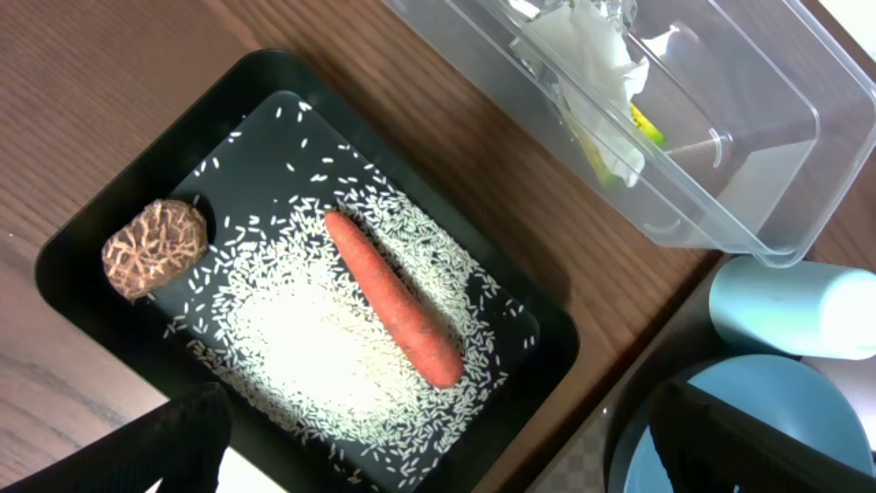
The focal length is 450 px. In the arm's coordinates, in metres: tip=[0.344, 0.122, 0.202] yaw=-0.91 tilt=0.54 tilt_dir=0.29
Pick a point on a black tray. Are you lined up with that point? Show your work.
Black tray: pixel (123, 323)
Where the gripper would land: (375, 311)
Error right in the image ≈ -0.148 m
Error up in the image ≈ -0.006 m
Image right, in the arm's axes = (cos(yaw), sin(yaw)) = (cos(-0.91), sin(-0.91)) = (0.614, -0.790)
Image up, in the arm's axes = (-sin(yaw), cos(yaw)) = (0.790, 0.614)
Move = error right · image right + error up · image up = -0.148 · (0.614, -0.790) + (-0.006) · (0.790, 0.614) = (-0.096, 0.113) m
Goal = tip + move = (0.344, 0.122) + (-0.096, 0.113) = (0.248, 0.235) m
Length of the move = √((-0.096)² + 0.113²) = 0.148 m
Lined up (within 0.02 m)? 0.148 ≥ 0.02, so no
